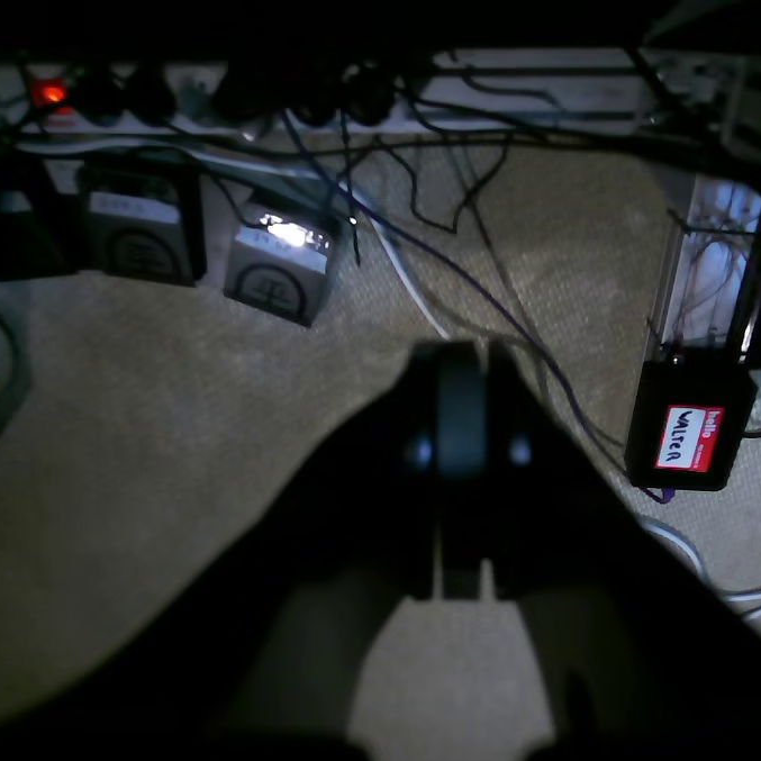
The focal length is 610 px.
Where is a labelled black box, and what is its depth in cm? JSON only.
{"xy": [689, 437], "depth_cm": 60.2}
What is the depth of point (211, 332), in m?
0.673
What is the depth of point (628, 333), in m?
0.618
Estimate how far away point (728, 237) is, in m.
0.520
